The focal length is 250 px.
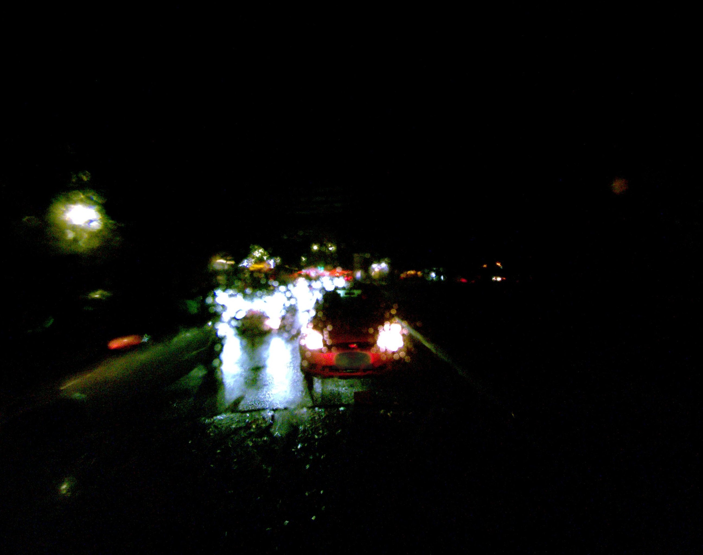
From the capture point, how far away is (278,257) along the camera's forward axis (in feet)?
243

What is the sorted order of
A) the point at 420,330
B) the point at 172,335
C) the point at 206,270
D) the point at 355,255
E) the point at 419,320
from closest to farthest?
the point at 172,335 < the point at 420,330 < the point at 419,320 < the point at 206,270 < the point at 355,255

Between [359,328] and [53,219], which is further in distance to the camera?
[53,219]

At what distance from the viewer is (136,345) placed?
2.57m

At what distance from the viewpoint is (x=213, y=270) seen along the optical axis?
21658 millimetres

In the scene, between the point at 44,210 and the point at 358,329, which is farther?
the point at 44,210

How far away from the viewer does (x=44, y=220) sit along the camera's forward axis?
9.64 m

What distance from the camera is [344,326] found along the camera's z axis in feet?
13.0

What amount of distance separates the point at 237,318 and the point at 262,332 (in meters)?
0.93

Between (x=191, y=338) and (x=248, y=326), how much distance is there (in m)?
4.47

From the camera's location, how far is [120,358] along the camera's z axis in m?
2.40

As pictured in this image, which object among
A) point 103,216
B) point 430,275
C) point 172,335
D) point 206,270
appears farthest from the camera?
point 430,275

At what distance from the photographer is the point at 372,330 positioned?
3.92 metres

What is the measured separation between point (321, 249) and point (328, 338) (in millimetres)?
77489

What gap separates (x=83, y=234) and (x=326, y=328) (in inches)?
547

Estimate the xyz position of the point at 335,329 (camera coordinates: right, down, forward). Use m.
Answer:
(-0.28, 0.77, 3.88)

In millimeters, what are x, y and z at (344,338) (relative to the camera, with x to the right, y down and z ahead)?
(-128, 838, 3569)

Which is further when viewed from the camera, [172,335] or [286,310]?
[286,310]

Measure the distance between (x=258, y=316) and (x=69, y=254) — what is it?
375 inches

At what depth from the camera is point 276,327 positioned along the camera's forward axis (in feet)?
27.3

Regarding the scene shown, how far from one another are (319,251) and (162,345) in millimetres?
77331

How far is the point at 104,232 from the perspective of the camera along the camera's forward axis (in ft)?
39.3

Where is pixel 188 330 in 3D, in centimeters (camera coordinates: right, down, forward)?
(-247, 75, 372)
